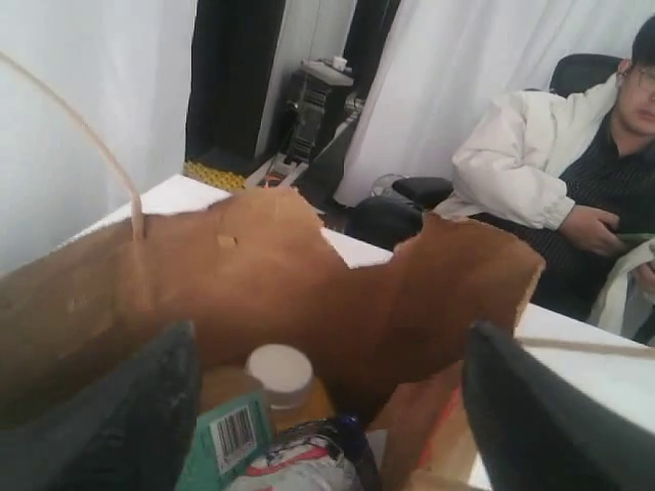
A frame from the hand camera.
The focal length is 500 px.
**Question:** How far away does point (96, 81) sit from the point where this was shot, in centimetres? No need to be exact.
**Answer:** about 65 cm

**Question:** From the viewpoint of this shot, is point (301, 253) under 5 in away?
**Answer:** no

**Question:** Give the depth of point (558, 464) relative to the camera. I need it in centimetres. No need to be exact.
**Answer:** about 8 cm

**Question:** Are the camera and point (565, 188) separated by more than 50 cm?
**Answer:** yes

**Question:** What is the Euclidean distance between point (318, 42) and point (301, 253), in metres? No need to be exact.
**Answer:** about 2.22 m

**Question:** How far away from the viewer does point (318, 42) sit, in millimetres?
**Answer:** about 2325 mm

